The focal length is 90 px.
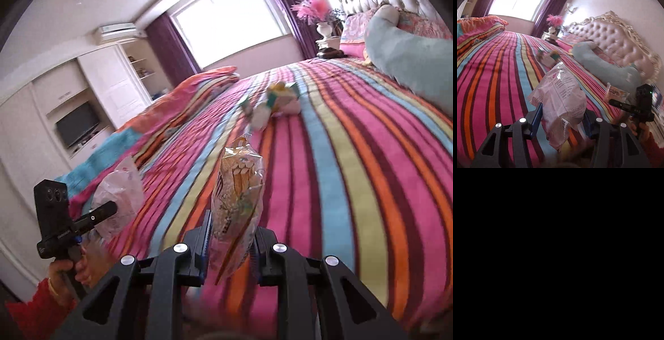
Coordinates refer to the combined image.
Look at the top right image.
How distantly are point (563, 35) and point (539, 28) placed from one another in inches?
45.20

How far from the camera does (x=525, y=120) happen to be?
0.071 metres

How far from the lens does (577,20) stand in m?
1.433

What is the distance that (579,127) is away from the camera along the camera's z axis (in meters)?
0.214

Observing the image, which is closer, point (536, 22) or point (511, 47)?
point (511, 47)

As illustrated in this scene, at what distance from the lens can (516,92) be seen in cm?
21.0

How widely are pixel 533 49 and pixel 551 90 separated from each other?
595 millimetres

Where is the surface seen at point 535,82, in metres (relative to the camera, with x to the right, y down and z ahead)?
(-0.087, -0.006, 0.286)

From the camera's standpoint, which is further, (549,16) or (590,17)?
(549,16)

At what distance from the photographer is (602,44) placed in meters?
0.994

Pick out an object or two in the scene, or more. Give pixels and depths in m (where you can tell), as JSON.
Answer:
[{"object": "snack bag", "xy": [615, 93]}, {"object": "long pale blue plush", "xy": [602, 65], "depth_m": 0.737}, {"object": "striped bedspread", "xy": [491, 76], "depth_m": 0.199}, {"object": "tufted headboard", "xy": [616, 39], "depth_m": 0.813}, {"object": "crumpled white plastic wrapper", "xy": [561, 96], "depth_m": 0.094}]

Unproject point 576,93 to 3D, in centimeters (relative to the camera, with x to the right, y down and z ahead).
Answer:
(1.8, 1.0, 9.2)

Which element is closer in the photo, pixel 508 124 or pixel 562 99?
pixel 562 99

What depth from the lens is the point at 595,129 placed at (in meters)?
0.069

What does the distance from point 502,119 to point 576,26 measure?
5.967ft

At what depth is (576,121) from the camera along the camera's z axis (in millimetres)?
86

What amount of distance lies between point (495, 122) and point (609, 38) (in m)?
1.314

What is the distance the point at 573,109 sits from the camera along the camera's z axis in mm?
84
